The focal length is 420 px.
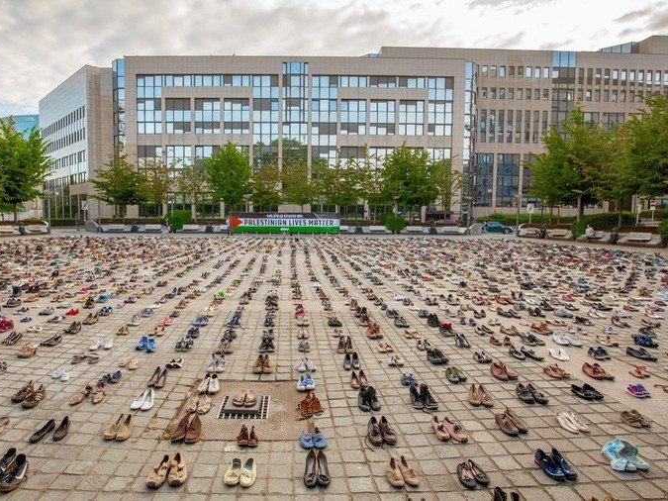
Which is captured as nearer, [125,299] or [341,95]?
[125,299]

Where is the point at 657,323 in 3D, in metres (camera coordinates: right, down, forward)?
(6.68, 1.51, 9.49)

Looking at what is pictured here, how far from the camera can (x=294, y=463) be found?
3.88 meters

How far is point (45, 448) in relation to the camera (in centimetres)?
383

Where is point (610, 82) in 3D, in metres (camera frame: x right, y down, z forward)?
(51.42, -31.63, 84.77)

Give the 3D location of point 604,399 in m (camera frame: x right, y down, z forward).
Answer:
(3.31, 1.85, 5.58)

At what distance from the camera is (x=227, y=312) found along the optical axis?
9.50m

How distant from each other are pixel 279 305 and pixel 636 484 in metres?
7.61

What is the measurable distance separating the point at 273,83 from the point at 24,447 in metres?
66.0

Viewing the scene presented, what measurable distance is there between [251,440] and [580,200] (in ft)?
134

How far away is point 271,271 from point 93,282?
627 centimetres

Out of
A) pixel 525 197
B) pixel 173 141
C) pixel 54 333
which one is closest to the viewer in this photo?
pixel 54 333

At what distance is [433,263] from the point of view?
1963 cm

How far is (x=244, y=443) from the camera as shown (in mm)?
4068

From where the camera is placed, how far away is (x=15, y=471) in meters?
3.33

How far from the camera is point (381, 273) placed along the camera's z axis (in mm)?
16136

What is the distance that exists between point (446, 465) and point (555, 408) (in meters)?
2.02

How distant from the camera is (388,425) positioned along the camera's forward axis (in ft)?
15.0

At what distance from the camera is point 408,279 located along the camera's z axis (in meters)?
14.8

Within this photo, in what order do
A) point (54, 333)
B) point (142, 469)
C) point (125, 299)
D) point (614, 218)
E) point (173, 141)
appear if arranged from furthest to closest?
point (173, 141) → point (614, 218) → point (125, 299) → point (54, 333) → point (142, 469)

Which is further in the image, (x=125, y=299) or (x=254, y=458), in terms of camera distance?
(x=125, y=299)

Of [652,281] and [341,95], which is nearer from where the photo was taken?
[652,281]

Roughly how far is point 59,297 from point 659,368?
1240 centimetres
